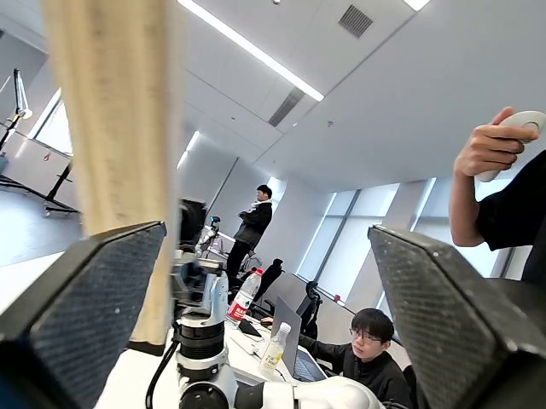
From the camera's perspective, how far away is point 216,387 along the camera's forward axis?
329 millimetres

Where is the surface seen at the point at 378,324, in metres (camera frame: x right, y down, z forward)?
(0.463, 0.466, 1.132)

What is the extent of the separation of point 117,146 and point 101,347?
123mm

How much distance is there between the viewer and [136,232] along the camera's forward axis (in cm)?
8.3

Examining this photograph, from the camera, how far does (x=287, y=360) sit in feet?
3.342

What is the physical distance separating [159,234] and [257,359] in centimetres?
108.0

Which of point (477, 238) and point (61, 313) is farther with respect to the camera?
point (477, 238)

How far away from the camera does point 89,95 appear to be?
0.134m

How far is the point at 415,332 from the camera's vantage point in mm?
67

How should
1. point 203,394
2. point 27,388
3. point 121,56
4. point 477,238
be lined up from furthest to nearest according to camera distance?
point 477,238 > point 203,394 > point 121,56 > point 27,388

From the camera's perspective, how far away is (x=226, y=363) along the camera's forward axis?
359 millimetres

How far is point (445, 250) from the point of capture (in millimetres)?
65

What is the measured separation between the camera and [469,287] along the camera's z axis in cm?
5.4

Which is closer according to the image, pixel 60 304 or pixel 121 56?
pixel 60 304

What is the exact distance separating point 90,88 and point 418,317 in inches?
6.79

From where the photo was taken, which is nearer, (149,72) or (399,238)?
(399,238)

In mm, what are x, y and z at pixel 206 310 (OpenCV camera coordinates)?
(-81, 113, 315)

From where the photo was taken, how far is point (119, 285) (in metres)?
0.071

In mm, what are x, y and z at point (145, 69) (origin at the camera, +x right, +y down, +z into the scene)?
(-65, -76, 132)

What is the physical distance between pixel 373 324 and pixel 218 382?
0.984 metres

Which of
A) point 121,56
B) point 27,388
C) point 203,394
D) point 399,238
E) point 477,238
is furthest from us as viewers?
point 477,238

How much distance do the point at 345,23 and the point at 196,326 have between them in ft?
6.610

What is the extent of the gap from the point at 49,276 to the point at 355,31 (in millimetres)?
2126
